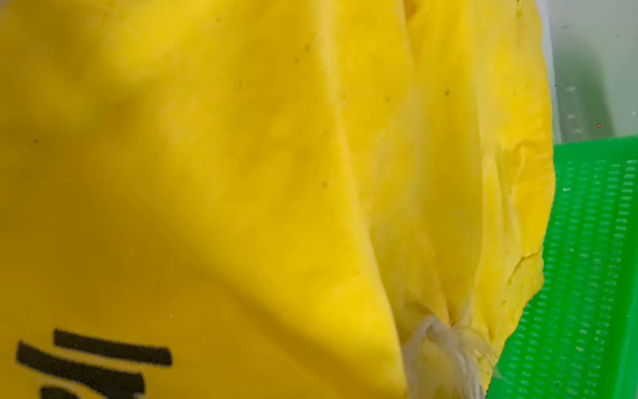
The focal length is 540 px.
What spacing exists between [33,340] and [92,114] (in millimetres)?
56

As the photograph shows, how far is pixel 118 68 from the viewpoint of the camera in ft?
0.442

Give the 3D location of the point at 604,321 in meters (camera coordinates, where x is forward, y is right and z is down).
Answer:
(0.556, 0.236, 0.099)

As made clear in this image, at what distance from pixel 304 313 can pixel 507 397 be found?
1.518ft

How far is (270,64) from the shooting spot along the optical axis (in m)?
0.167

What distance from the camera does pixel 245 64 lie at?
163 mm

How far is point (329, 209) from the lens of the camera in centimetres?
17.5

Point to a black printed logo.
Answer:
[111, 380]

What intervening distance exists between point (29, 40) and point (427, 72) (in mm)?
211

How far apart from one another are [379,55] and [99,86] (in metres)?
0.145

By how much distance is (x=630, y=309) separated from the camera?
1.797 ft

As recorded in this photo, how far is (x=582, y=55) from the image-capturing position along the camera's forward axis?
719mm

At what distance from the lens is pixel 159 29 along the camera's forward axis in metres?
0.143

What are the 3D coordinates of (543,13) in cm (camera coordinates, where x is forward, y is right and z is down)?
(66.4, 22.9, -19.0)

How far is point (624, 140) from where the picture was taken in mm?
624
